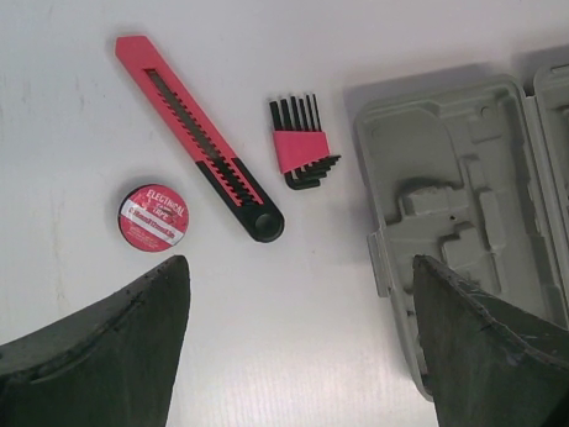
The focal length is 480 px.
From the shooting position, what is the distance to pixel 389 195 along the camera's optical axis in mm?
326

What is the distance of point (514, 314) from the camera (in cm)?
9.5

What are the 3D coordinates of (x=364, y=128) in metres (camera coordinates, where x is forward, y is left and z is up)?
(0.327, -0.055, 0.058)

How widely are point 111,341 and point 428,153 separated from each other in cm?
28.0

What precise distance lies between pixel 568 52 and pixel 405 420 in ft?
0.97

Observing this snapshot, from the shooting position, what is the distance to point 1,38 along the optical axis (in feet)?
1.00

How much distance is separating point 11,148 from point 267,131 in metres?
0.16

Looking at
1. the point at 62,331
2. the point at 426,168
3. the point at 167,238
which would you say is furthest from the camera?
the point at 426,168

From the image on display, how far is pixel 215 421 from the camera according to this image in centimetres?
31.8

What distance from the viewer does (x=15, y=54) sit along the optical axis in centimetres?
30.6

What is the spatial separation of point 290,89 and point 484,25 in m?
0.15

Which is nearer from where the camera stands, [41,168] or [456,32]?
[41,168]

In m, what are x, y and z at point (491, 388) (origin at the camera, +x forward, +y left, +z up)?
(0.086, -0.038, -0.032)

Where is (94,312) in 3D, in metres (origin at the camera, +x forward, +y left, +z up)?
(0.100, 0.039, -0.020)

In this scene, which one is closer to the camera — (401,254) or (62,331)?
(62,331)

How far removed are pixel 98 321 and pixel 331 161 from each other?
0.25 m

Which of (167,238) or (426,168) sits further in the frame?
(426,168)

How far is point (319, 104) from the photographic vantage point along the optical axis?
327 mm

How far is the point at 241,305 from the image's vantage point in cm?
32.1

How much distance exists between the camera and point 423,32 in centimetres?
33.5

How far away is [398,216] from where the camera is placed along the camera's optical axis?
325 mm

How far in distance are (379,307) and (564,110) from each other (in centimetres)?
19.5

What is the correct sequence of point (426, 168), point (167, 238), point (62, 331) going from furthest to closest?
point (426, 168)
point (167, 238)
point (62, 331)
